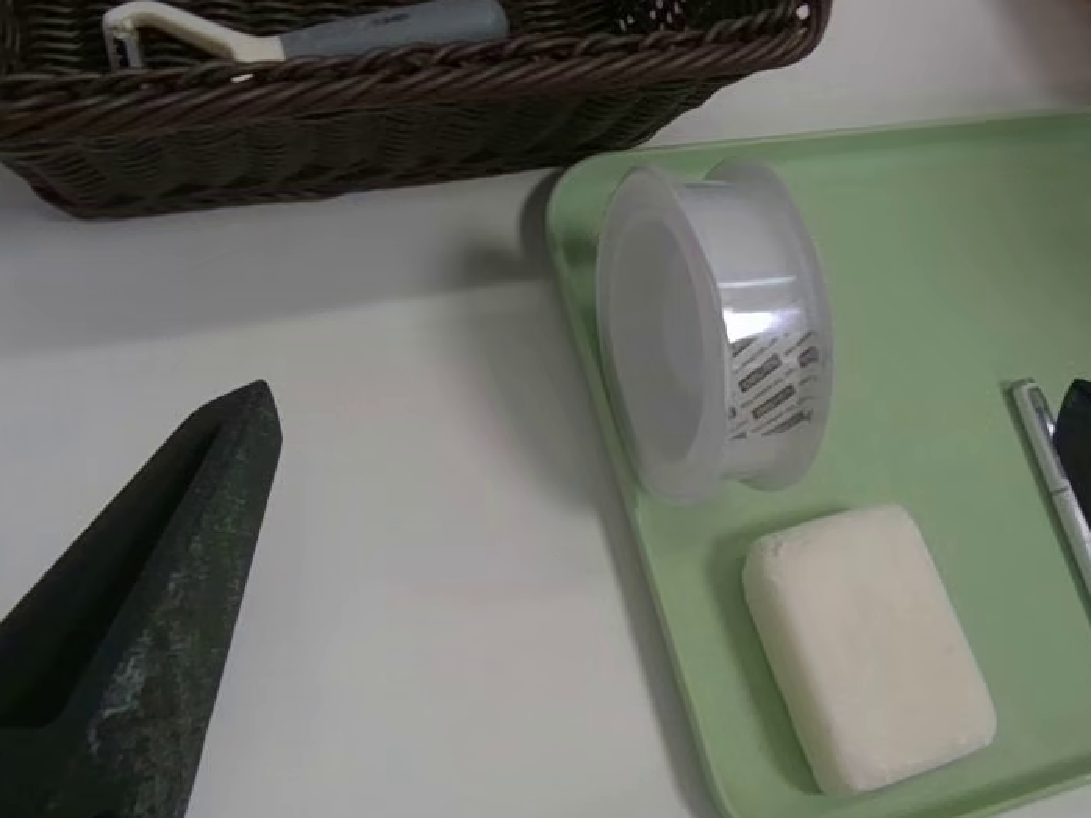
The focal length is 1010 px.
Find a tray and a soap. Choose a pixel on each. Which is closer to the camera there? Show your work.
Tray: at (985, 224), depth ~ 43.3 cm
Soap: at (846, 596), depth ~ 32.5 cm
Compare the depths: 32.5 < 43.3
Closer: soap
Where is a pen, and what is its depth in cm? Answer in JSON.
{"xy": [1027, 404], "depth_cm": 39.5}
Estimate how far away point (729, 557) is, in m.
0.352
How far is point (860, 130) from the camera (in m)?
0.427
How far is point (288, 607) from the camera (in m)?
0.321
